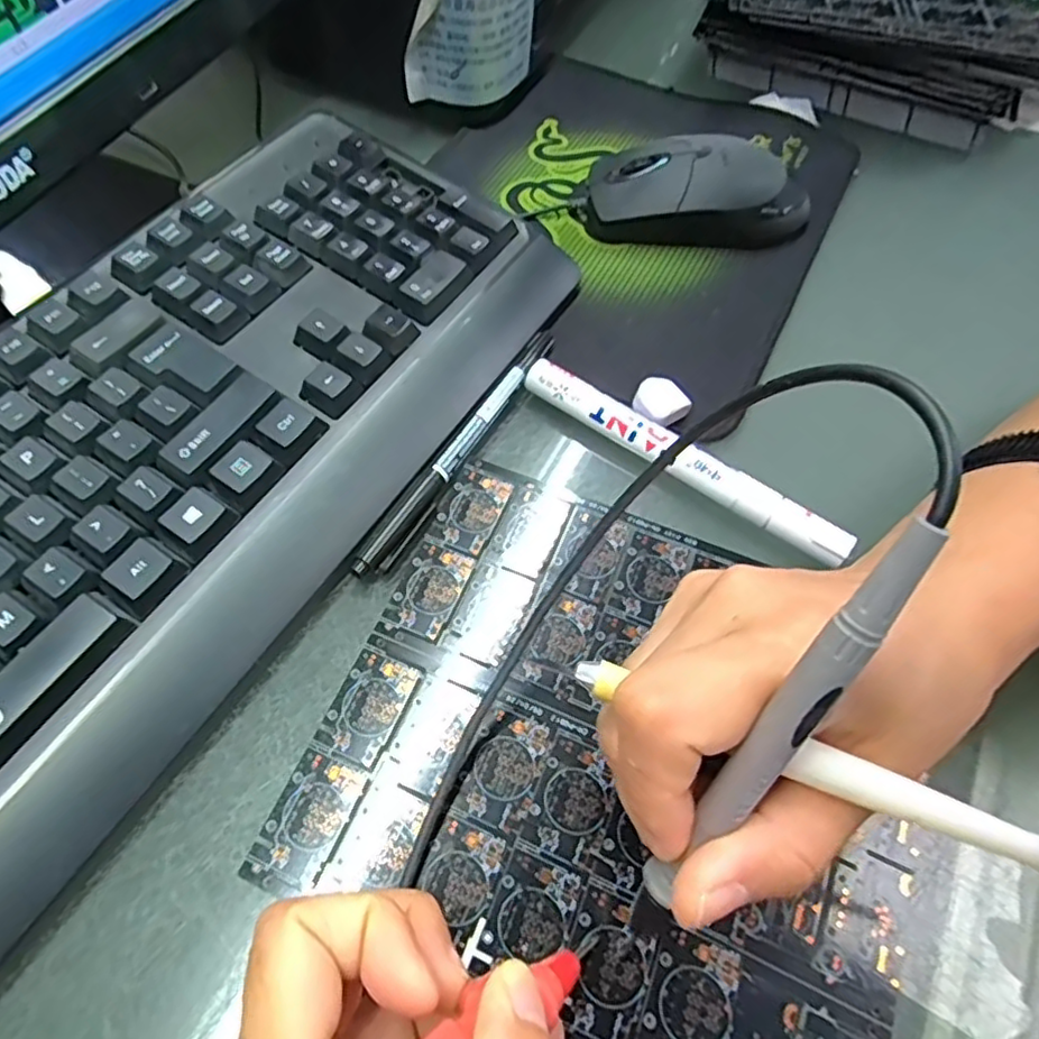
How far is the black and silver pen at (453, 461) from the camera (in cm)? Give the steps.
Edge pixels: (549, 335), (361, 577)
Physical size across the view ≈ 12.6 cm
Apparent size = √((549 − 361)² + (577 − 335)²) = 306 px
Focal length ≈ 700 px
Depth = focal length × physical size ÷ apparent size = 700 × 12.6 ÷ 306 = 28.8 cm
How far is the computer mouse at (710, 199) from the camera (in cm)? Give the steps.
Edge pixels: (584, 186), (808, 194)
Physical size across the view ≈ 11.4 cm
Apparent size = √((808 − 584)² + (194 − 186)²) = 224 px
Depth = focal length × physical size ÷ apparent size = 700 × 11.4 ÷ 224 = 35.6 cm
